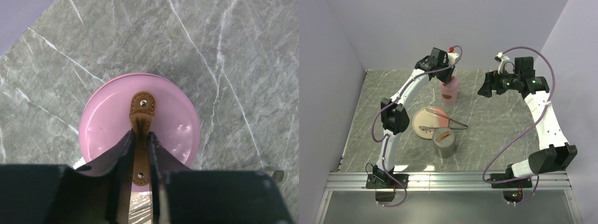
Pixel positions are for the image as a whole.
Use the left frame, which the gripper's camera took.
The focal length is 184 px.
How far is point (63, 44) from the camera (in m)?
0.314
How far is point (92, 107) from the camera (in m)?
0.150
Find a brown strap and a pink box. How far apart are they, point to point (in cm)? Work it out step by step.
Brown strap: pixel (142, 112), depth ≈ 14.4 cm
Pink box: pixel (107, 121), depth ≈ 15.0 cm
Difference in the image plane ≈ 3.0 cm
Depth difference = 15.0 - 14.4 = 0.6 cm
Straight-line distance = √(difference in the image plane² + depth difference²) = √(3.0² + 0.6²) = 3.1 cm
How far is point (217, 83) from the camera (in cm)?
32.1
